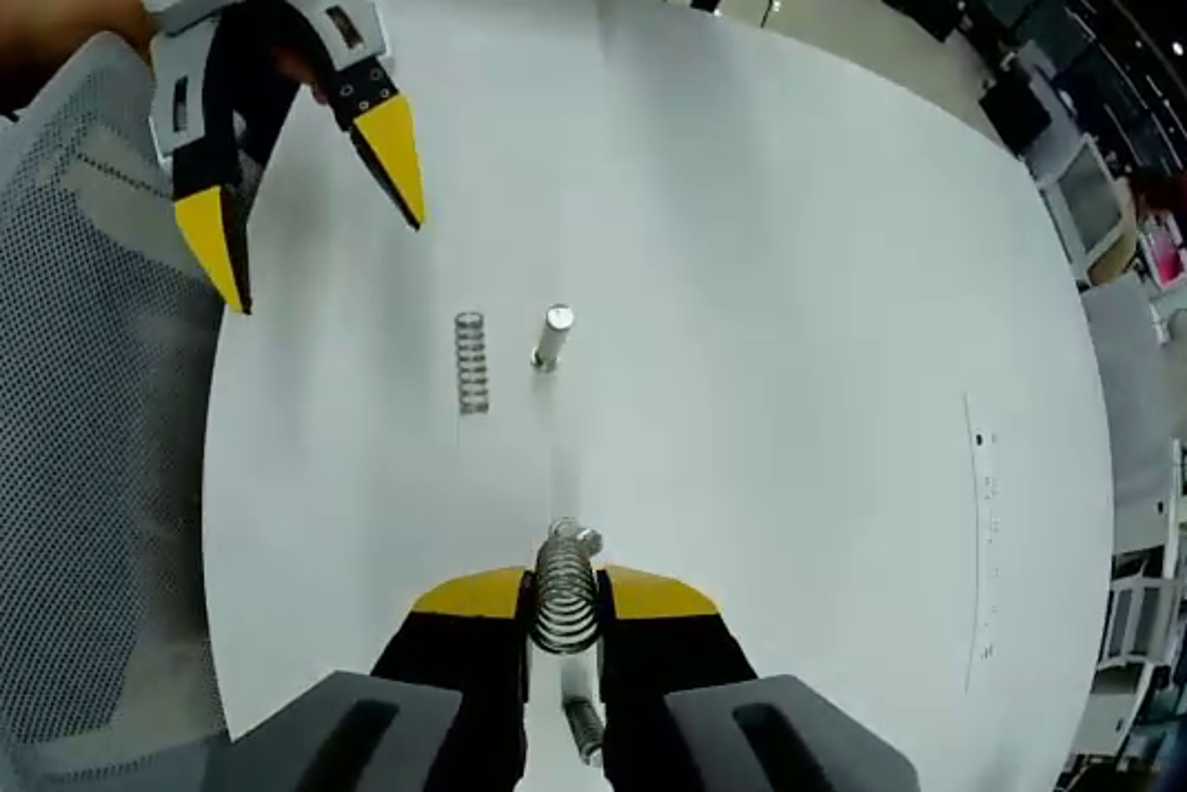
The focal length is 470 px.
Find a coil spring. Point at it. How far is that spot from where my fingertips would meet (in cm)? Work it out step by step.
Where the fingertips would meet: pixel (561, 587), depth ≈ 12.5 cm
Coil spring: pixel (473, 380), depth ≈ 24.0 cm
Forward = object depth − fingertip depth = 24.0 − 12.5 = 11.5 cm
Right of the fingertips ≈ -4.2 cm
Down from the fingertips ≈ -5.7 cm
Total distance = √(forward² + right² + down²) = √(11.5² + (-4.2)² + (-5.7)²) = 13.5 cm
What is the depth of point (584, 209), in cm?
28.4
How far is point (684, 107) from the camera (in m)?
0.330
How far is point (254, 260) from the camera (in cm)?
24.6
